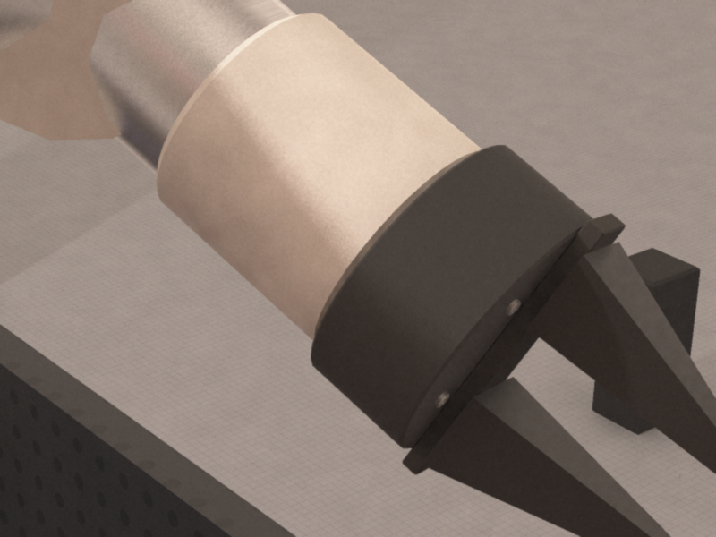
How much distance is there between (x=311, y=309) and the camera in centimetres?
48.2

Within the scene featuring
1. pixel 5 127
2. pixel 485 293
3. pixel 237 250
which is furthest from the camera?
pixel 5 127

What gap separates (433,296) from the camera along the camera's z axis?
45.5cm

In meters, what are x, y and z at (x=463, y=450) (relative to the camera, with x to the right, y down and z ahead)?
(0.029, 0.051, 0.486)

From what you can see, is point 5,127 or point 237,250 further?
point 5,127

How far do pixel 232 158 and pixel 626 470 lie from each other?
176.3cm

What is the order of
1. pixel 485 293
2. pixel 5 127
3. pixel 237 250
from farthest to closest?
pixel 5 127, pixel 237 250, pixel 485 293

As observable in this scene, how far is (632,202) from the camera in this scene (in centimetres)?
299.6

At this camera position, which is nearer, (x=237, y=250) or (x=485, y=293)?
(x=485, y=293)

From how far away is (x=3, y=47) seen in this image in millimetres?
499

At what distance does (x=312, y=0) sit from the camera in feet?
13.481

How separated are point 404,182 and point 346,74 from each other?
0.126 feet

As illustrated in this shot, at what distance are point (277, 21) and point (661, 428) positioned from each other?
0.157 meters

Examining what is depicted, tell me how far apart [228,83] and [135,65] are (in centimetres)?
3.2

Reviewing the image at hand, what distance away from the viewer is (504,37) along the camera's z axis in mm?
3874

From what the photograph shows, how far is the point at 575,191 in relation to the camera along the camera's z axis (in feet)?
9.959

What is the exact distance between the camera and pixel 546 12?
4.059 metres

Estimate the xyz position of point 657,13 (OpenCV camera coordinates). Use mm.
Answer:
(700, -596, 4074)

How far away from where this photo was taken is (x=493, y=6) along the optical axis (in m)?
4.097

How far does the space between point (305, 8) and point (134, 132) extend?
358.4 cm

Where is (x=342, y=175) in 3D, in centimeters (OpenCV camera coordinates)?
(-0.4, -2.5, 47.1)

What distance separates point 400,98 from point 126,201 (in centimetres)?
249.0
